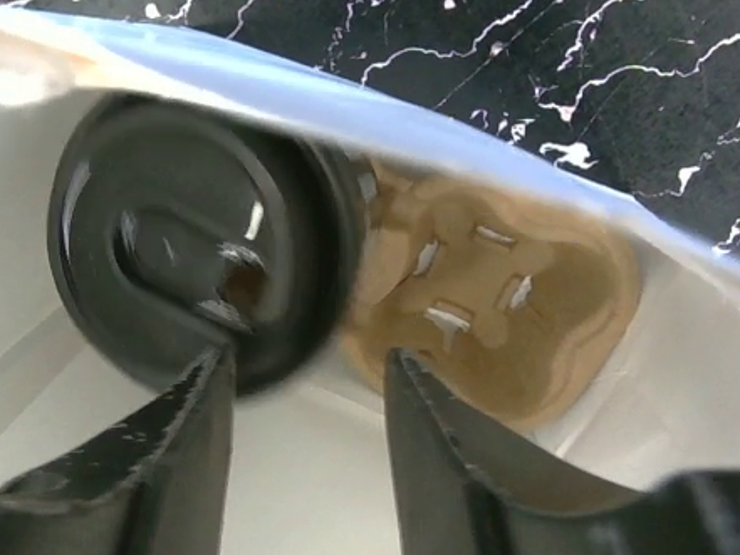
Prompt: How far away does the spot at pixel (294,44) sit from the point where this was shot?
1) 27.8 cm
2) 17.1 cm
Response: 1)

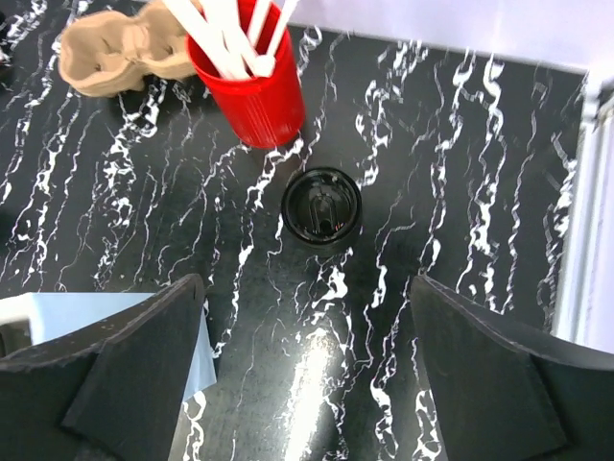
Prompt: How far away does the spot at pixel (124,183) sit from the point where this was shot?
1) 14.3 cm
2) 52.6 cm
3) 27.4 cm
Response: 2)

